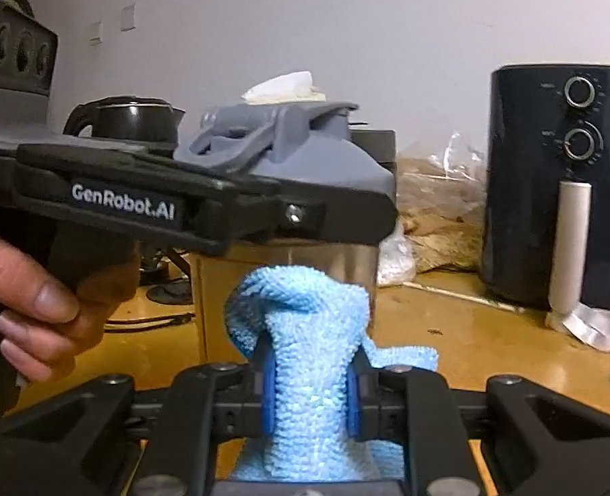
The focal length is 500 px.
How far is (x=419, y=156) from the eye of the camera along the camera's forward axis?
87.2 centimetres

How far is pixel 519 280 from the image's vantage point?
0.55m

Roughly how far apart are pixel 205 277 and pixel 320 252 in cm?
5.8

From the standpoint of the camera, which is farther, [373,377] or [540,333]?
[540,333]

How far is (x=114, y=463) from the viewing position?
7.3 cm

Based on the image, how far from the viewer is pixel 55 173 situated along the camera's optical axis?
0.446 feet

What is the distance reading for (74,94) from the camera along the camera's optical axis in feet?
6.07

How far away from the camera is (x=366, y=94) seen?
1106 mm

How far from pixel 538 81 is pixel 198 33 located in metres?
1.15

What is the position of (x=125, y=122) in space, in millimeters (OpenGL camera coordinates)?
(-307, 212, -800)

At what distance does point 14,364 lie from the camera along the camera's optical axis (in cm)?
19.0

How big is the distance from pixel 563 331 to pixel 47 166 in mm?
491

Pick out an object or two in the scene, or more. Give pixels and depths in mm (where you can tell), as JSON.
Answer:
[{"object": "wooden table", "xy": [478, 341], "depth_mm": 466}, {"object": "dark air fryer", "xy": [579, 193], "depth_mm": 441}, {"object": "container", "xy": [215, 301]}, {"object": "grey lid", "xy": [309, 159], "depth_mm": 175}, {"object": "light blue cloth", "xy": [302, 308], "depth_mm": 123}, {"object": "kettle", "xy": [127, 119], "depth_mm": 800}]

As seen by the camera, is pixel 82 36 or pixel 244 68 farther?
pixel 82 36

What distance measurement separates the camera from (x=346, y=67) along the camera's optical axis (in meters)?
1.12

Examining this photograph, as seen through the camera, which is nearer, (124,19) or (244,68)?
(244,68)

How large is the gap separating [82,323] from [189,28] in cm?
141.6

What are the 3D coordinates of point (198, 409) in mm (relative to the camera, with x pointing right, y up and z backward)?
(-18, -27, -80)
